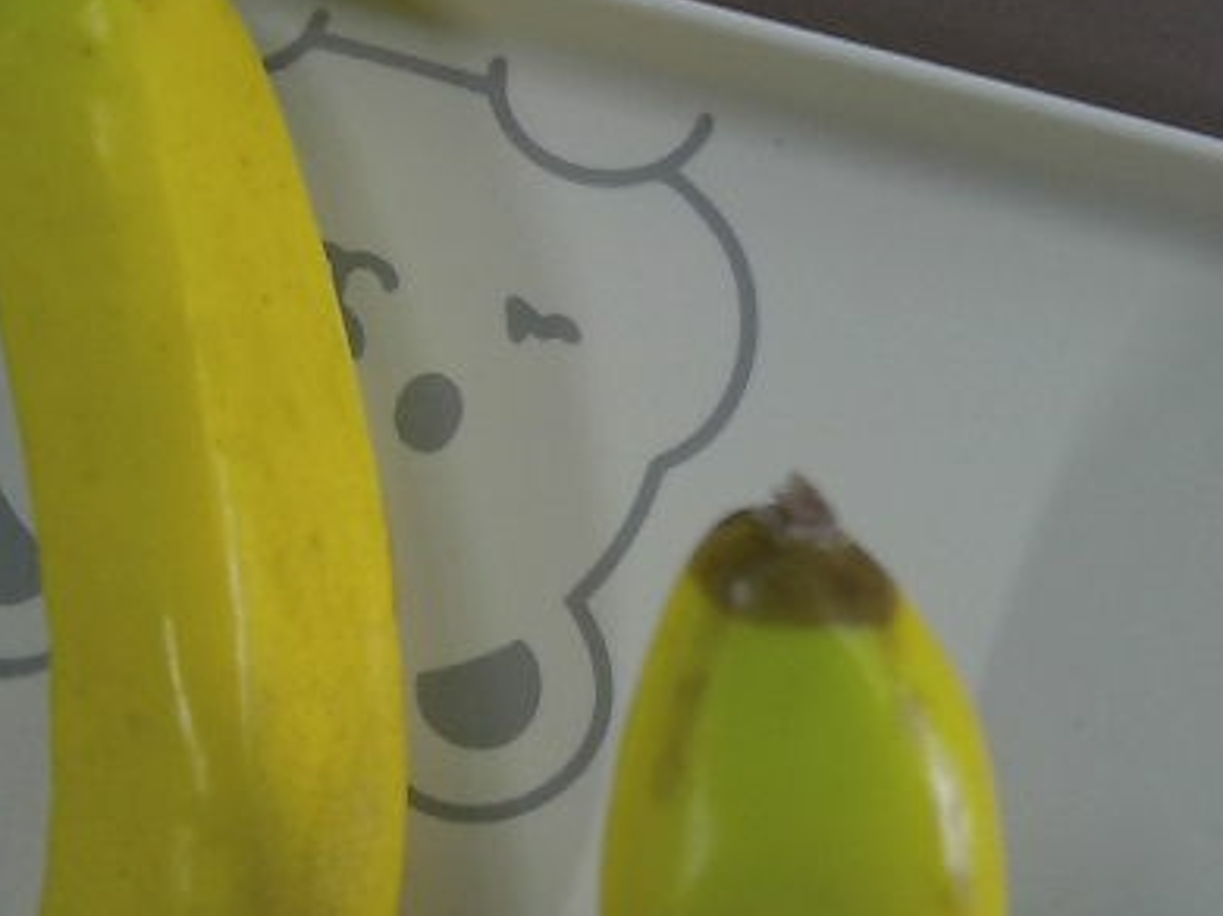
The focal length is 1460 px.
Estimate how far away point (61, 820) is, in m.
0.165
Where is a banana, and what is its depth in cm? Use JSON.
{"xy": [230, 735], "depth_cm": 16.1}
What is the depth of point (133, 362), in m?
0.163
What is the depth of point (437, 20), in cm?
19.8
